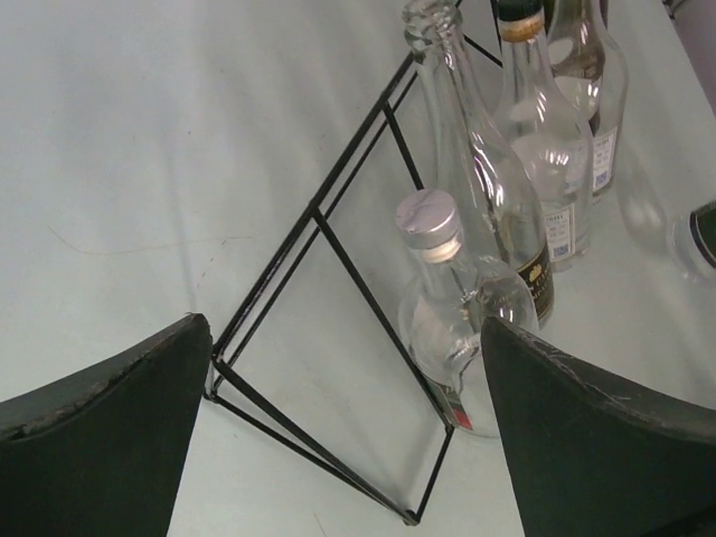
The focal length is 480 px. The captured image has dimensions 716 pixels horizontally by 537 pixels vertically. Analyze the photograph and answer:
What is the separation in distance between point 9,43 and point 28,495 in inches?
19.84

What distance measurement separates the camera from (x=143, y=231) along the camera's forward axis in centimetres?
40.6

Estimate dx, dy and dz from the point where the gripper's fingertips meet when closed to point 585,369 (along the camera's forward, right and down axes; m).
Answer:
(-0.049, 0.053, 0.003)

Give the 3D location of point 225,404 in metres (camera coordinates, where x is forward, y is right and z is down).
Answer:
(0.378, -0.105, 0.107)

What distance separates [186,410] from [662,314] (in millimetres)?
589

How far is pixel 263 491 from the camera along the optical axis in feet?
1.21

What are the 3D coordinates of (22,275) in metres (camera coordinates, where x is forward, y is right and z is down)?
(0.365, -0.260, 0.005)

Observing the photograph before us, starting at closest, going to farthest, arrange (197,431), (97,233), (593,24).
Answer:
(197,431) → (97,233) → (593,24)

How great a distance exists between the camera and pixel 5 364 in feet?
1.12

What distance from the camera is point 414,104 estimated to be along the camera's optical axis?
547 millimetres

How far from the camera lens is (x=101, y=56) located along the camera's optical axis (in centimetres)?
44.6

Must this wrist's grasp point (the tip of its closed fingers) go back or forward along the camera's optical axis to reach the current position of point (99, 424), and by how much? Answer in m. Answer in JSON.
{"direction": "back", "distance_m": 0.066}

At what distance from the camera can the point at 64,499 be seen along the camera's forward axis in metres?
0.07

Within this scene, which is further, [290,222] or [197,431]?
[290,222]

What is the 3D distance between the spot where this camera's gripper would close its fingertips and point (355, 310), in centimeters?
29.4

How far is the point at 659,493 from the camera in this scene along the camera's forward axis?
0.07 metres

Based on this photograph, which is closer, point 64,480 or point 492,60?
point 64,480

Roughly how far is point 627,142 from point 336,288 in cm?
46.3

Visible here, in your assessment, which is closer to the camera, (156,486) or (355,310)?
(156,486)

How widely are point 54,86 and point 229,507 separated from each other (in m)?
0.39

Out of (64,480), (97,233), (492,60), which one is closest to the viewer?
(64,480)

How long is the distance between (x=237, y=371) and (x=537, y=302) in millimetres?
253

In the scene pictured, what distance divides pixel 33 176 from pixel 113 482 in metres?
0.39

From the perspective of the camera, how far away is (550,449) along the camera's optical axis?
9.9 cm

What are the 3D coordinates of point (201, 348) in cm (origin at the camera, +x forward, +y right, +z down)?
(14.2, -4.6, 2.4)

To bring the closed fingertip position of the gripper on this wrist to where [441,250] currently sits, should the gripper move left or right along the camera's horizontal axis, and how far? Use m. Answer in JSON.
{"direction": "right", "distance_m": 0.050}

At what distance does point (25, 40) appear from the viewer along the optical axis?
0.43 m
